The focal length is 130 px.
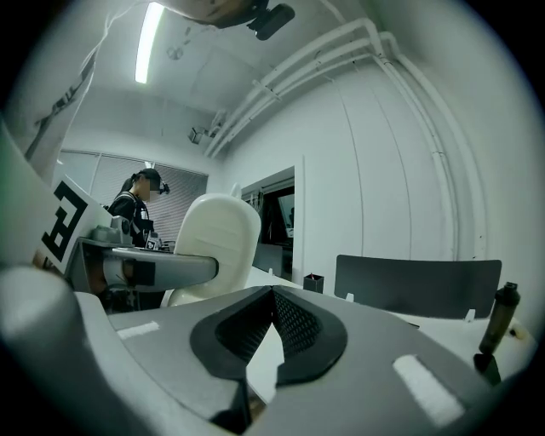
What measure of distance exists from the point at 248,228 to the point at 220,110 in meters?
2.69

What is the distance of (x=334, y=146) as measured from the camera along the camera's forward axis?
3.010ft

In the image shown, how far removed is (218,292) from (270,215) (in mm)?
1698

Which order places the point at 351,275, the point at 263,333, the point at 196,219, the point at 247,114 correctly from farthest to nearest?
1. the point at 247,114
2. the point at 351,275
3. the point at 196,219
4. the point at 263,333

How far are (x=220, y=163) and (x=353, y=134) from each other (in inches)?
106.45

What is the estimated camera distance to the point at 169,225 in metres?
2.00

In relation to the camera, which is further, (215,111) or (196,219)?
(215,111)

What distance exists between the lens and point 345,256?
0.57m

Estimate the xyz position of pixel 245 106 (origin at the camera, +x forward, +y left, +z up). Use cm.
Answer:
(137.6, 36.0, 147.5)

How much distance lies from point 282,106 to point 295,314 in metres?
2.14

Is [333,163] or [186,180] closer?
[333,163]

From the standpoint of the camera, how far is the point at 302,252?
3.303 ft

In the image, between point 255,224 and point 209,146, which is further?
point 209,146

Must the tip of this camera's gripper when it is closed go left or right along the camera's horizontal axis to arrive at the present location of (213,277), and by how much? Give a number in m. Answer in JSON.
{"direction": "left", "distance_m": 0.053}

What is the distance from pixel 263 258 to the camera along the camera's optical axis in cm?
106.8

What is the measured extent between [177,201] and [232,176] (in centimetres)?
116.1

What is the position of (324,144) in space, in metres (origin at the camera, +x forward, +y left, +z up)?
(0.986, -0.443, 0.641)

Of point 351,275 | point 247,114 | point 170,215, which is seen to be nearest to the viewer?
point 351,275

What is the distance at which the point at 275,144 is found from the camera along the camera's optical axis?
4.766ft

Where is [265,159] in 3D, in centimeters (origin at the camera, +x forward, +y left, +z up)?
(155.7, 9.7, 74.6)

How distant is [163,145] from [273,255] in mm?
2958

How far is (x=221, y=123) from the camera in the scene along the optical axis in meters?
1.96

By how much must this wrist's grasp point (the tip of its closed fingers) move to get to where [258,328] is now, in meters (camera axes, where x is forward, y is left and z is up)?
(-0.027, 0.004, -0.031)

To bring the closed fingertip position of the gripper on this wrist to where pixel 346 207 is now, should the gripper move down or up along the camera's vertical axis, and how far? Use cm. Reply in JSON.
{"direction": "up", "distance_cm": 12.8}

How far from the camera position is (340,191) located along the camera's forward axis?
86.3cm

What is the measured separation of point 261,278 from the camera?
905mm

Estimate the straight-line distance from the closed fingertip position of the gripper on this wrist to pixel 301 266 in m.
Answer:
0.97
